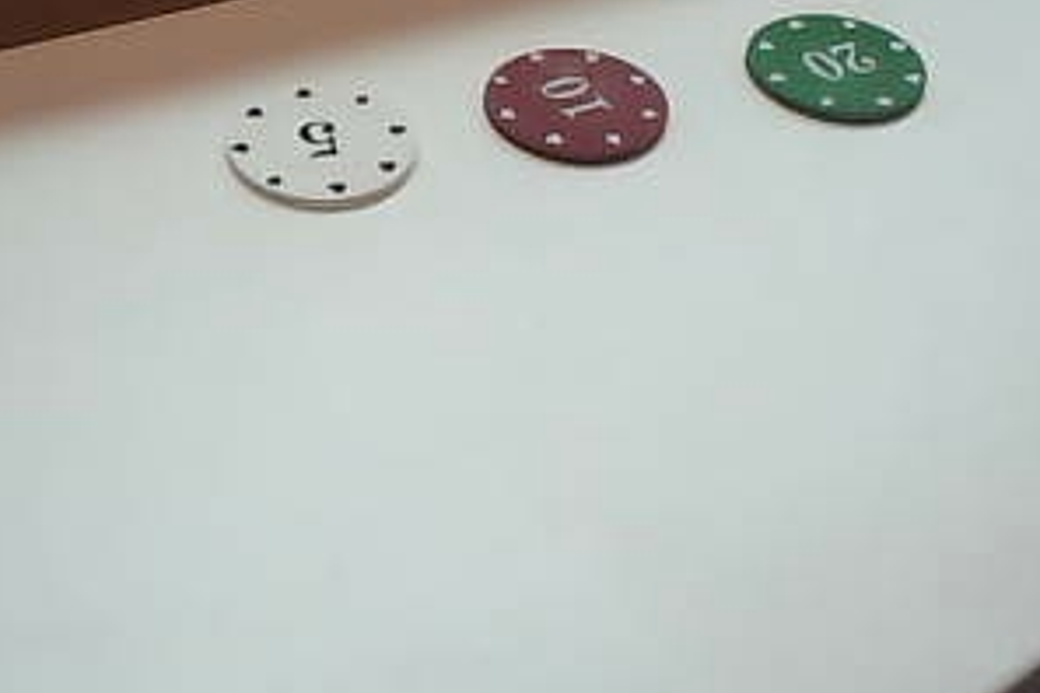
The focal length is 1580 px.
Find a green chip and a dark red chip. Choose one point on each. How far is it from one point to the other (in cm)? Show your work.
Green chip: pixel (824, 64), depth ≈ 34.4 cm
Dark red chip: pixel (569, 106), depth ≈ 32.7 cm
Difference in the image plane ≈ 5.8 cm
Depth difference = 34.4 - 32.7 = 1.7 cm
Straight-line distance = √(difference in the image plane² + depth difference²) = √(5.8² + 1.7²) = 6.0 cm
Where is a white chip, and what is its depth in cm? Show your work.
Location: (313, 148)
Opposite edges: (225, 147), (414, 147)
Span in the image = 414 - 225 = 189 px
Actual span ≈ 3.8 cm
Distance from the camera = focal length · actual span / span in the image = 1580 · 3.8 / 189 = 31.8 cm
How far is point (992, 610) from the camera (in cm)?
23.9
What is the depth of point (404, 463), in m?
0.26
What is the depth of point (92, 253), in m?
0.29
